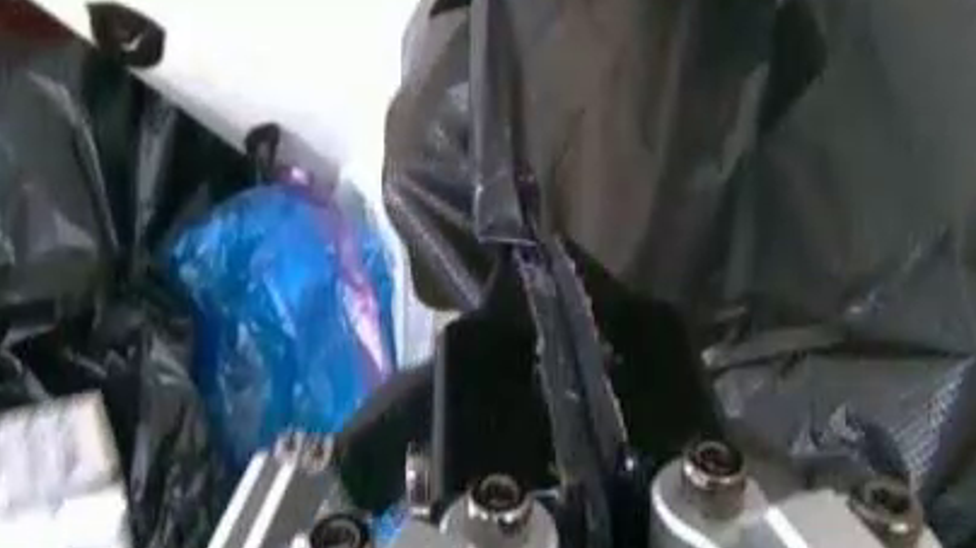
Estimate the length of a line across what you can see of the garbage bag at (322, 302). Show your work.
True span: about 16.0 cm
Edge pixels: (197, 349), (392, 276)
Span in the image = sqrt((392 - 197)^2 + (349 - 276)^2) = 208 px
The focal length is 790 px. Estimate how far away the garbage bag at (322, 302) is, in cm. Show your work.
Depth = focal length * true span / span in the image = 790 * 16.0 / 208 = 60.8 cm
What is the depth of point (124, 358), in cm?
58.7
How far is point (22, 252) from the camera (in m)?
0.57
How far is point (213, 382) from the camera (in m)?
0.61
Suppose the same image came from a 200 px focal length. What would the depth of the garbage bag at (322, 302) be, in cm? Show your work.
Depth = focal length * true span / span in the image = 200 * 16.0 / 208 = 15.4 cm
